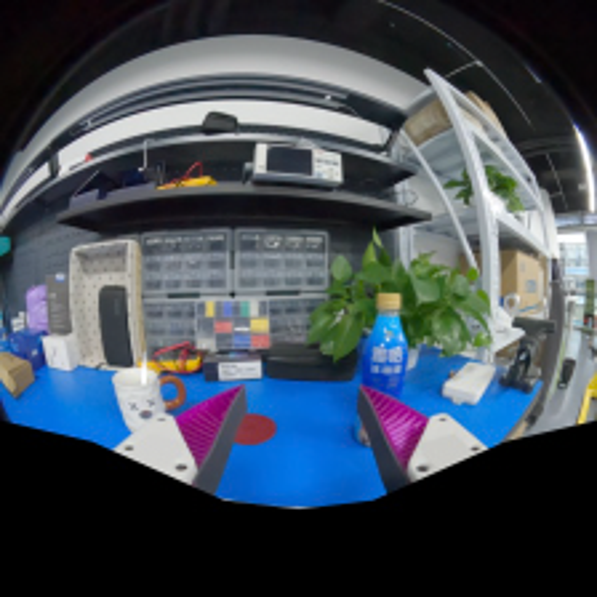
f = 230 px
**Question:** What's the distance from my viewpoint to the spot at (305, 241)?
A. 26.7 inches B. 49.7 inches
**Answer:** A. 26.7 inches

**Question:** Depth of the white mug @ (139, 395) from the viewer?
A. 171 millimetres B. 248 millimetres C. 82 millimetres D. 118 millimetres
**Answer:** B. 248 millimetres

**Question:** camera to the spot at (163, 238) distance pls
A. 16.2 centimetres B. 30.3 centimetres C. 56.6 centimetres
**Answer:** C. 56.6 centimetres

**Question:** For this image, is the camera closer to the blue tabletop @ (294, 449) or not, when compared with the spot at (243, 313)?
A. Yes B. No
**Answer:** A. Yes

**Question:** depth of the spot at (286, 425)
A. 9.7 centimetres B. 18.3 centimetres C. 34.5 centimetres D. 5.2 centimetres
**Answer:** C. 34.5 centimetres

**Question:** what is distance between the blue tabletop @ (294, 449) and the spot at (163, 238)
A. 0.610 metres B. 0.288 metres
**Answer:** A. 0.610 metres

